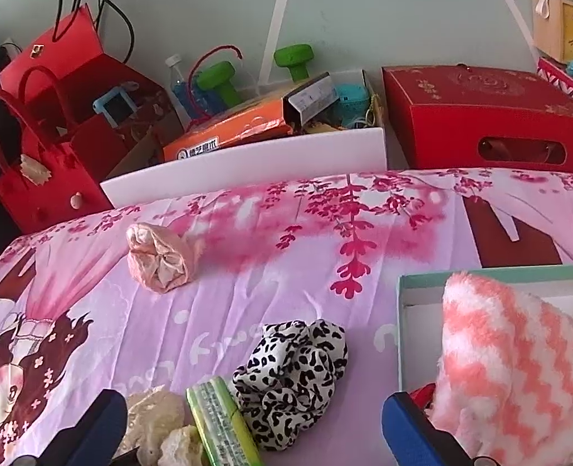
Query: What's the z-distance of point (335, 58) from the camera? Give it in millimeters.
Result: 607mm
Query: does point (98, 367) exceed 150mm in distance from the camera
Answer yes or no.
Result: yes
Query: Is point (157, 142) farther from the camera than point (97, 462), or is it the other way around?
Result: point (157, 142)
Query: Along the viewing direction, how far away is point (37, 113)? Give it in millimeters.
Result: 539mm
